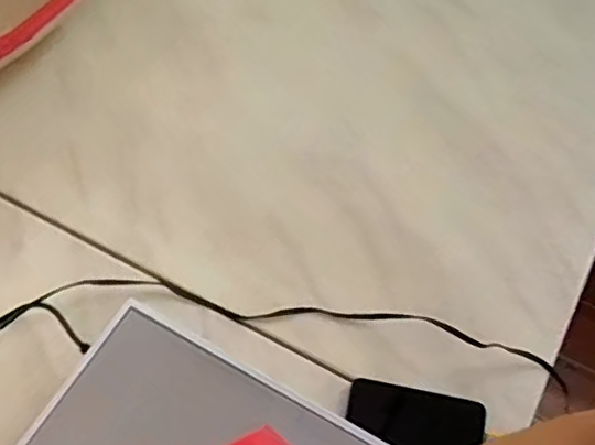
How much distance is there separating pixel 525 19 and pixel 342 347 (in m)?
0.612

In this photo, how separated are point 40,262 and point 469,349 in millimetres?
505

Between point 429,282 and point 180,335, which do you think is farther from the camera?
point 429,282

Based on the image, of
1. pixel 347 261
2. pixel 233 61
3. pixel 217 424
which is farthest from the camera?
pixel 233 61

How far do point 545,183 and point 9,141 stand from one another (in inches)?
26.70

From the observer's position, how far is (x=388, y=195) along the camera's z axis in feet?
2.793

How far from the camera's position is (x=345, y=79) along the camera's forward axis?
923 millimetres

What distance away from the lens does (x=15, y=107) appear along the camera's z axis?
0.908m

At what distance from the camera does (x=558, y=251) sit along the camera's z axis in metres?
0.862

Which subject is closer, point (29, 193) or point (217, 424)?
point (217, 424)

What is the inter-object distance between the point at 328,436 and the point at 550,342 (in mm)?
319

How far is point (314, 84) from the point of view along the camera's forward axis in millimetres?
945

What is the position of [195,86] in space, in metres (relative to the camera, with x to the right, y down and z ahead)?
(-0.136, -0.183, 0.921)

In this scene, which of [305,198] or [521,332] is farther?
[305,198]

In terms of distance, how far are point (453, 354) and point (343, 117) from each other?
1.127ft

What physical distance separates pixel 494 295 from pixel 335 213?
214 millimetres

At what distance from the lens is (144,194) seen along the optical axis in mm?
853

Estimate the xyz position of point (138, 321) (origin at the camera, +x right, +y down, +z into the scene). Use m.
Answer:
(-0.144, 0.089, 0.630)

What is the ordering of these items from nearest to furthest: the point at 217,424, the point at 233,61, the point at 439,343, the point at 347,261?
1. the point at 217,424
2. the point at 439,343
3. the point at 347,261
4. the point at 233,61

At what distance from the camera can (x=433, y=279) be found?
31.53 inches

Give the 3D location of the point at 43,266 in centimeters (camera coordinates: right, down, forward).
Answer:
(-29.8, 5.1, 82.2)

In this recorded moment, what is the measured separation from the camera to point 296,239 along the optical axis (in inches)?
32.73

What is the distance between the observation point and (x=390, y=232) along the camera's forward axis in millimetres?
834
